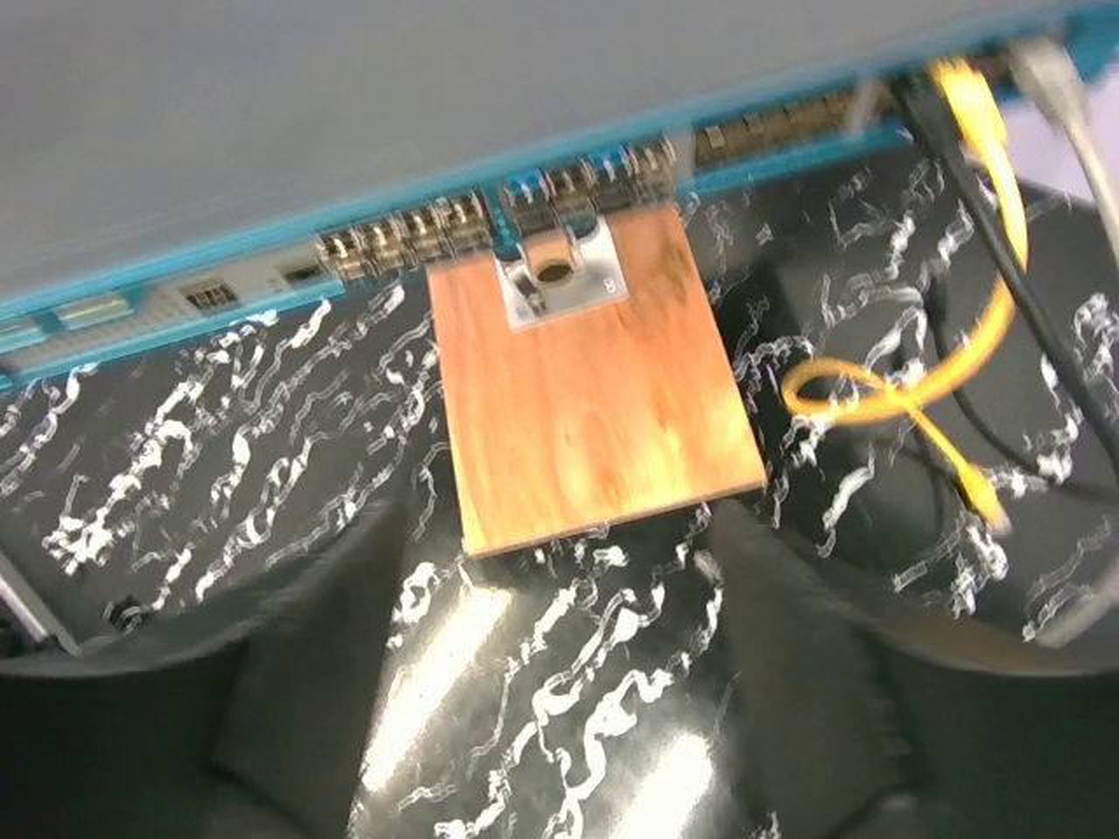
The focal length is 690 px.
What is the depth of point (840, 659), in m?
0.09
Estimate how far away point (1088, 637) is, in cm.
41.0
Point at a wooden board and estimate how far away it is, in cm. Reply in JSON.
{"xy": [600, 415], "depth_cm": 51.9}
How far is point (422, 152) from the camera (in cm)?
23.1
